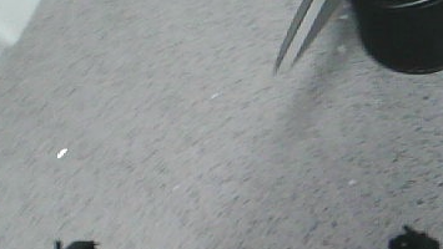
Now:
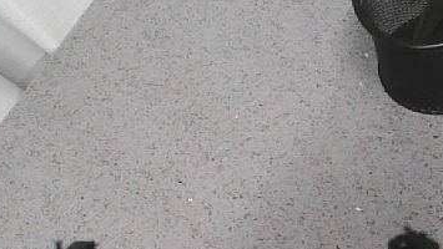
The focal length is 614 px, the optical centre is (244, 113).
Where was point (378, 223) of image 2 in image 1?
[374, 195]
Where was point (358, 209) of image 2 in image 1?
[352, 182]
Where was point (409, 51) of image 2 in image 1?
[390, 12]
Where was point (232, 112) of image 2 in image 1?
[210, 91]
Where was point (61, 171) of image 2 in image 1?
[37, 171]
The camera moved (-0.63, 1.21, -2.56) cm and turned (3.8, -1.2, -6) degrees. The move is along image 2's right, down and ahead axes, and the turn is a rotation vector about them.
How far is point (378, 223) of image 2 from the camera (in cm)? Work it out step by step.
Same point in image 1: (374, 195)
Lens distortion: small
Without the rotation = (374, 195) rotated by (-3.8, 1.2, 6) degrees = (378, 251)
Parallax in y = 251 - 223 = 28 px
Pixels from centre = 251 - 113 = 138 px
Depth = (focal length · move down - pixels from centre · move ahead) / parallax = (614 · 1.21 - 138 · (-2.56)) / 28 = (742.94 - (-353.28)) / 28 = 1096.22 / 28 = 39.2 cm
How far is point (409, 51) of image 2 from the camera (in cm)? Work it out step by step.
Same point in image 1: (390, 12)
Lens distortion: small
Without the rotation = (390, 12) rotated by (-3.8, 1.2, 6) degrees = (410, 69)
Parallax in y = 69 - 51 = 18 px
Pixels from centre = 69 - 113 = -44 px
Depth = (focal length · move down - pixels from centre · move ahead) / parallax = (614 · 1.21 - (-44) · (-2.56)) / 18 = (742.94 - 112.64) / 18 = 630.3 / 18 = 35.0 cm
